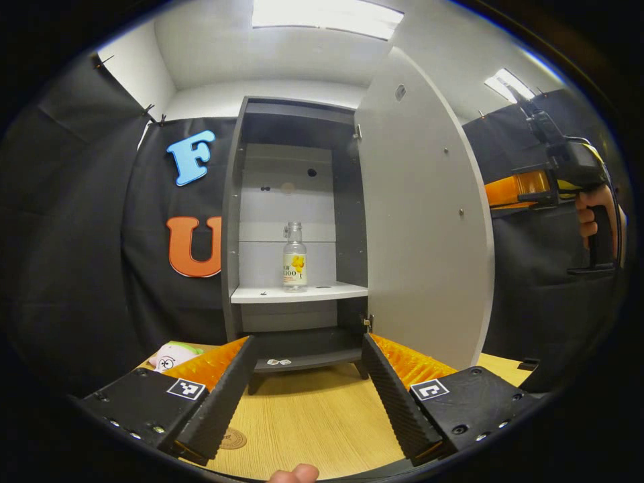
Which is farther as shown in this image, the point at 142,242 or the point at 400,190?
the point at 142,242

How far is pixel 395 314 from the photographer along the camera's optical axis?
415 millimetres

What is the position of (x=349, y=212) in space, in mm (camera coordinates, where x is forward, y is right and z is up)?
(676, 87, 106)

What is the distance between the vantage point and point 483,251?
0.745 ft

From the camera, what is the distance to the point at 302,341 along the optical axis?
2.052ft

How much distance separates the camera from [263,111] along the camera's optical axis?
500 mm

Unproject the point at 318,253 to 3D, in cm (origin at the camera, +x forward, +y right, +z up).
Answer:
(78.6, -1.3, -4.9)

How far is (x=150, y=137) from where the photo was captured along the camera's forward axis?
757mm

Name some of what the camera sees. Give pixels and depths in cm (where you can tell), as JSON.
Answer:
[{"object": "door", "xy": [425, 222], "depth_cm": 34.0}, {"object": "pink plush toy", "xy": [173, 354], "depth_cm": 46.4}, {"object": "tall grey cabinet", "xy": [232, 222]}, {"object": "wooden table", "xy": [318, 422]}, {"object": "clear bottle", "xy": [294, 257]}, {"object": "round brown coaster", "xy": [232, 439]}]

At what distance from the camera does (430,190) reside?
0.323m

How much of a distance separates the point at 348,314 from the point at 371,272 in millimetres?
245

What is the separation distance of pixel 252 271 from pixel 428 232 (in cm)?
58.1

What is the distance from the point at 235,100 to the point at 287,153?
39.96 inches

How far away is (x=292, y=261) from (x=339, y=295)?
14.7cm

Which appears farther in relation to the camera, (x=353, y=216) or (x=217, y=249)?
(x=217, y=249)

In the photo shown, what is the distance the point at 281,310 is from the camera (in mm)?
725

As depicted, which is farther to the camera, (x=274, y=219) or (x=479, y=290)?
(x=274, y=219)

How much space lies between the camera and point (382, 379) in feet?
0.328
